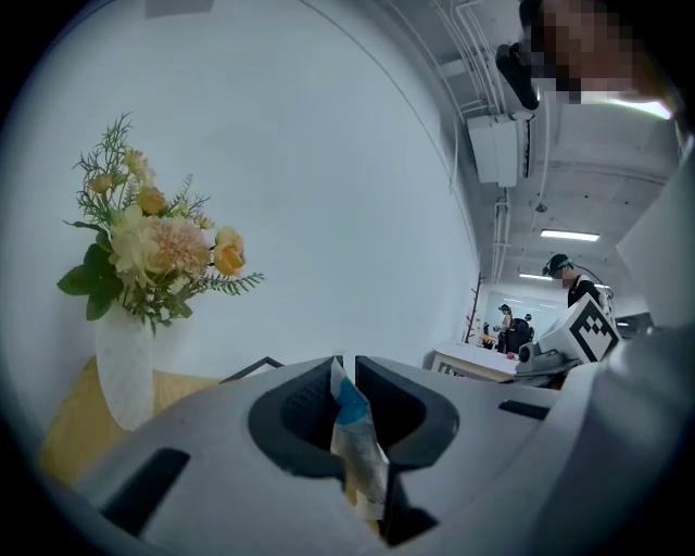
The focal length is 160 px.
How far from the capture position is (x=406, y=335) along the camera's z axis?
2.536ft

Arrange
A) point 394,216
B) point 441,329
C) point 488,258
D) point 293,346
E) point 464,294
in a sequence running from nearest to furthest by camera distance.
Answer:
1. point 293,346
2. point 394,216
3. point 441,329
4. point 464,294
5. point 488,258

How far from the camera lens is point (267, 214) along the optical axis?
30.4 centimetres

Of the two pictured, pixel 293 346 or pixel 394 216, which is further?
pixel 394 216

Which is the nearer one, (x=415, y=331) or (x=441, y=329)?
(x=415, y=331)

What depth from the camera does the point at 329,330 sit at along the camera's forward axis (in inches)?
17.49

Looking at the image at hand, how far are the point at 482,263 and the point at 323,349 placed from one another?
167.74 inches

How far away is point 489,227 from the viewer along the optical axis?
90.94 inches

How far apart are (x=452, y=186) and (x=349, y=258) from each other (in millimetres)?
1257

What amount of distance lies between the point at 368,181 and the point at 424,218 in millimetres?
434

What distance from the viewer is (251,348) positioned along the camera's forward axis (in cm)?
30.3

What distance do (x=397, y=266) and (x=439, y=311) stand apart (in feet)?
2.31

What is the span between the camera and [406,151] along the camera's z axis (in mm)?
632

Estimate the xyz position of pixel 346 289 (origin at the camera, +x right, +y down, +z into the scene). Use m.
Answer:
(-0.003, 0.035, 0.473)

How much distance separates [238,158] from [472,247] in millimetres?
2676

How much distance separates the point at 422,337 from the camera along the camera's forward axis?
940 millimetres

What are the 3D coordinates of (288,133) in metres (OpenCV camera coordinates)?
(-0.140, -0.339, 0.297)

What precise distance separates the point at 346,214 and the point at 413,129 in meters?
0.75

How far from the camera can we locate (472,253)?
202.9cm

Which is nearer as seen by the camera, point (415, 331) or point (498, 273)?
point (415, 331)

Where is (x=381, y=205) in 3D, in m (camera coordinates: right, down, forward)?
(0.118, -0.252, 0.542)

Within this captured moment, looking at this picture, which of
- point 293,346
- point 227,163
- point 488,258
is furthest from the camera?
point 488,258

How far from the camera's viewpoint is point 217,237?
13.6 centimetres
